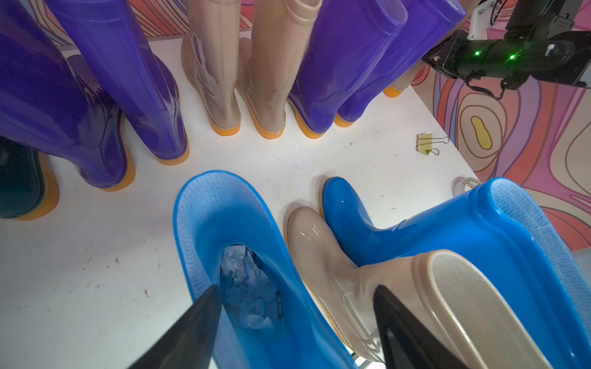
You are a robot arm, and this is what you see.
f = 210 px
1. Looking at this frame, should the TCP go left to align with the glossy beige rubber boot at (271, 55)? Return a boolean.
True
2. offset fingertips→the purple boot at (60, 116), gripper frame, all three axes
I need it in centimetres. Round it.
Left: 23 centimeters, then up: 5 centimeters, then forward: 14 centimeters.
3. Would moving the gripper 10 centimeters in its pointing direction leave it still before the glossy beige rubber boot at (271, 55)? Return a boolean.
True
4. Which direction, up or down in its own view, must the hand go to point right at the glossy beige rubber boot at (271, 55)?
Up.
